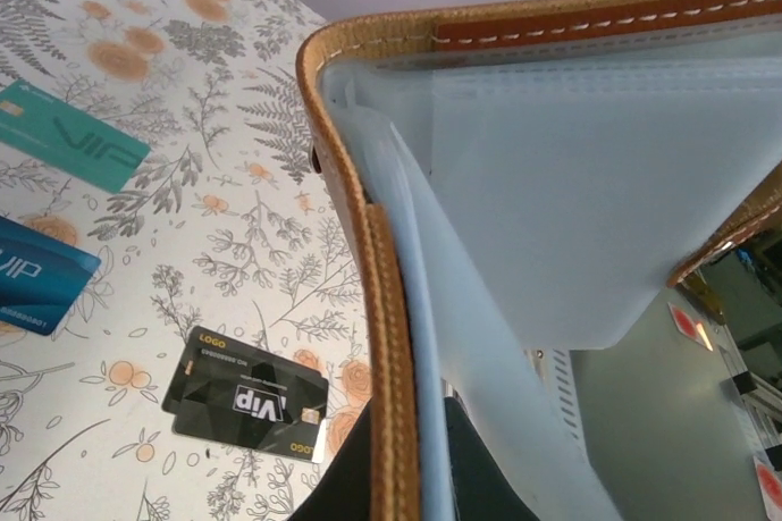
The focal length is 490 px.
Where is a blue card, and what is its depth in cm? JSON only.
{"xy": [1, 270], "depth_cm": 24.4}
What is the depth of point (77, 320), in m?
0.251
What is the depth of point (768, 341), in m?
3.249
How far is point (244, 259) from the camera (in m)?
0.337
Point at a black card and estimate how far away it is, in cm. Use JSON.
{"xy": [252, 406], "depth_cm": 28.0}
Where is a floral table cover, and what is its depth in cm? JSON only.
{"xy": [161, 50], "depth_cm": 40.6}
